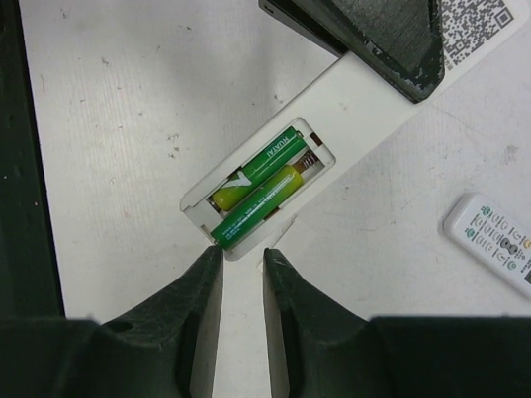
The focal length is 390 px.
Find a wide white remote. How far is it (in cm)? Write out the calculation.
Position in the image: (485, 230)
Edges: (491, 268), (524, 227)
Size in the image = √((524 - 491)² + (268 - 227)²) = 53 px
Physical size ≈ 4.9 cm
Depth = focal length × physical size / size in the image = 390 × 4.9 / 53 = 36.1 cm
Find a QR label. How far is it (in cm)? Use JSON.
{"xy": [476, 13], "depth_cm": 13.8}
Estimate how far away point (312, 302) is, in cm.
9.2
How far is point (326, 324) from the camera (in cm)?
7.7
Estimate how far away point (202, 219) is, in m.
0.16
